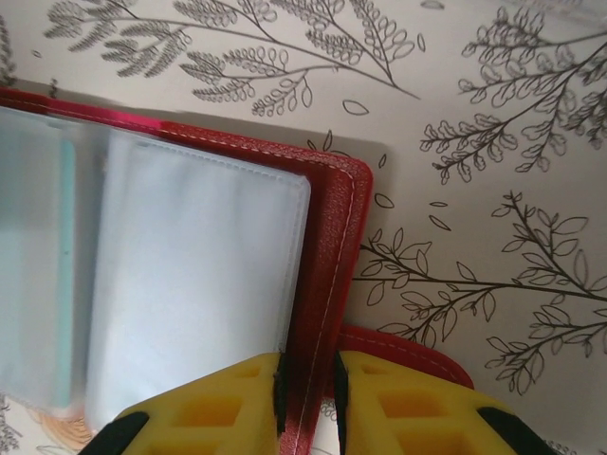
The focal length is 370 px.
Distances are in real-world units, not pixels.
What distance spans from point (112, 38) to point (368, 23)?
0.07 metres

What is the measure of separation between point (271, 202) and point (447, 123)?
4.5 centimetres

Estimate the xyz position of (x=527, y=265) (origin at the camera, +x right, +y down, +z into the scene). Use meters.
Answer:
(0.051, 0.009, 0.084)

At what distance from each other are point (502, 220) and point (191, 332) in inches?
3.33

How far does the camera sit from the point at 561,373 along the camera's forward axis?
0.09 meters

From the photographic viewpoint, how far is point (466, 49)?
0.08m

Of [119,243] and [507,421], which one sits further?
[119,243]

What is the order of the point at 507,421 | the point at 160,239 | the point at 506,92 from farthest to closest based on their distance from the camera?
1. the point at 160,239
2. the point at 506,92
3. the point at 507,421

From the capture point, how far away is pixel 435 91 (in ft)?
0.28

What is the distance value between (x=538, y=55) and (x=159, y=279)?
0.11m

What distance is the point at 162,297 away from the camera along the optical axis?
10.3 cm

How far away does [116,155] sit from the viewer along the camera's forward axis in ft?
0.34

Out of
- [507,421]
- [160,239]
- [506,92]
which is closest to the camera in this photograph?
[507,421]

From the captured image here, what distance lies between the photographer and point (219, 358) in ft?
0.33

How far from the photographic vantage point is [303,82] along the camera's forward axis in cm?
9.2

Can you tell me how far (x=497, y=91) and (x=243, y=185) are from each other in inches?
2.43

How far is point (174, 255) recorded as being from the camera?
0.329ft

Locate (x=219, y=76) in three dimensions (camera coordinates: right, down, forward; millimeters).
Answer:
(-23, -40, 98)

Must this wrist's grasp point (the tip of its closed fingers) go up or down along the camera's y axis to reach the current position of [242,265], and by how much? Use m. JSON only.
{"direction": "up", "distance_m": 0.026}

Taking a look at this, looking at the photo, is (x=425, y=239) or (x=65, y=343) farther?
(x=65, y=343)

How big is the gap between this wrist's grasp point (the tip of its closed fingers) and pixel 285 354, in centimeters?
1.1

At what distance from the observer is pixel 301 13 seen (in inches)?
3.53

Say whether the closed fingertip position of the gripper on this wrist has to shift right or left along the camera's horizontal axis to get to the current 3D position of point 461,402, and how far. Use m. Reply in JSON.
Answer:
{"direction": "right", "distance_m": 0.026}

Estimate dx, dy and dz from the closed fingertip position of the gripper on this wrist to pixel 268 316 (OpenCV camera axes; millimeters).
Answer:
(-11, -13, 2)

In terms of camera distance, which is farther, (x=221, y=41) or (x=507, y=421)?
(x=221, y=41)

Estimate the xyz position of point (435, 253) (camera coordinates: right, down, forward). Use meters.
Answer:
(0.031, 0.006, 0.089)

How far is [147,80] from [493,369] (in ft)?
0.39
